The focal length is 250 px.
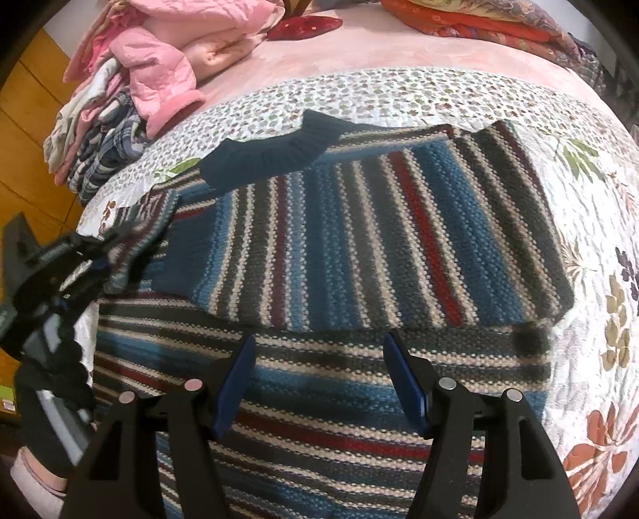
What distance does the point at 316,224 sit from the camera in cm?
19.5

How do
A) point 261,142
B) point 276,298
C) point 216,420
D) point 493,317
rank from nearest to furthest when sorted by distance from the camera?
1. point 216,420
2. point 493,317
3. point 276,298
4. point 261,142

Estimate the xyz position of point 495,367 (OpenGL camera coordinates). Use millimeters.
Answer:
(119, -64, -125)

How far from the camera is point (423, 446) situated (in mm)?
121

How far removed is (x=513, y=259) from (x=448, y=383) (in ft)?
0.374

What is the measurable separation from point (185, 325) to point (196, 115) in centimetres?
44.1

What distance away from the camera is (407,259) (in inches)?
6.48

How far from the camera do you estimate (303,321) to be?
6.53 inches

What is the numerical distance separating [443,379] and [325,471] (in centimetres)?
12.6

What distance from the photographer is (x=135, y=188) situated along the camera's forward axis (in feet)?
1.195

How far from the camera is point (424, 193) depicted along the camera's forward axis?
17.3 cm

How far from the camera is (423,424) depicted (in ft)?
0.205

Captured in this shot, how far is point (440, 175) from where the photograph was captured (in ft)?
0.561

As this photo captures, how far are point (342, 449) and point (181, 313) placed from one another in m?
0.185

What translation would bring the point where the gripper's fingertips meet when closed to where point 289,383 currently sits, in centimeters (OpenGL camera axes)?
(-2.2, -4.4, -3.6)

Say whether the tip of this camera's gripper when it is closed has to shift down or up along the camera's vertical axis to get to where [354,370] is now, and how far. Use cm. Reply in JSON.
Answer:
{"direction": "down", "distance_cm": 3.0}

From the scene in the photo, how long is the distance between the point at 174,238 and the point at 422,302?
26.2 centimetres

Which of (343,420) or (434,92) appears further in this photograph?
(434,92)

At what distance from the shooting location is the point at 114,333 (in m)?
0.235

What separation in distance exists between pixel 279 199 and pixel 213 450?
0.764 feet

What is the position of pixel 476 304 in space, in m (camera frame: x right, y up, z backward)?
(0.102, -0.021, -0.135)

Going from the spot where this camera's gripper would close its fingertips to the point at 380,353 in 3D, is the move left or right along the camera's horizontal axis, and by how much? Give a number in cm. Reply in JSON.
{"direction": "right", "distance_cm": 4.0}

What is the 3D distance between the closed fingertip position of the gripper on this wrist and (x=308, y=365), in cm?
4.9

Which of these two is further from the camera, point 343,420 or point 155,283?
point 155,283

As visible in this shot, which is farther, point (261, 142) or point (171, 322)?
point (261, 142)

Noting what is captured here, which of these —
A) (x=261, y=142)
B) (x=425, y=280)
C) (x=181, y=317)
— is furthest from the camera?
(x=261, y=142)

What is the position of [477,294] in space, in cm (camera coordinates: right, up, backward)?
(10.4, -1.5, -13.7)
